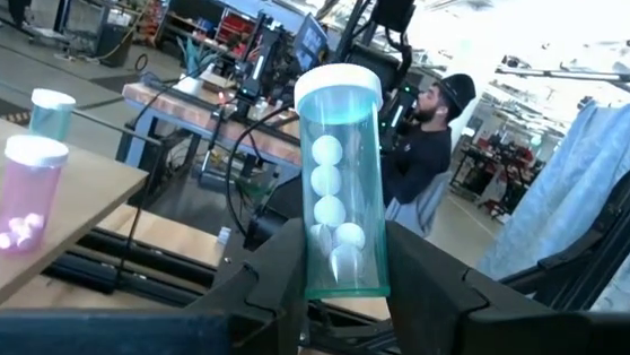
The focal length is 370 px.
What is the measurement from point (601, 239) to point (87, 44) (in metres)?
5.56

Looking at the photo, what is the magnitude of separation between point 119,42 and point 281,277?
5589 mm

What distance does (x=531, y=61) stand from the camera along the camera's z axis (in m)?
4.15

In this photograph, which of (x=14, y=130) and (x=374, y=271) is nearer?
(x=374, y=271)

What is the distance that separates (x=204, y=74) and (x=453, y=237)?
3197 mm

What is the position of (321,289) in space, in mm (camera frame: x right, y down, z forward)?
(2, 28, 92)

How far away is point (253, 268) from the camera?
2.89 inches

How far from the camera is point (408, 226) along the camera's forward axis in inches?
78.23

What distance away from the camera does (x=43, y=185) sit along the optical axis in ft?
0.64

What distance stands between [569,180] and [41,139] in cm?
309.4

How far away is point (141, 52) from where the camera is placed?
191.71 inches

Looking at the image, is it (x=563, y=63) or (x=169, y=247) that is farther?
(x=563, y=63)

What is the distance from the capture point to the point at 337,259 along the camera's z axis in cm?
9.4

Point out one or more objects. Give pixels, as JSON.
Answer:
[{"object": "person", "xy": [443, 127]}]

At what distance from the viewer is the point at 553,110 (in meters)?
4.20

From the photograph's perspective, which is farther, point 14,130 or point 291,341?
point 14,130

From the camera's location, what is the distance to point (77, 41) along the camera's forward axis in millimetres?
4535

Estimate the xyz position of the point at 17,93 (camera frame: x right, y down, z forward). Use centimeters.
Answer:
(-233.6, -66.0, 284.1)
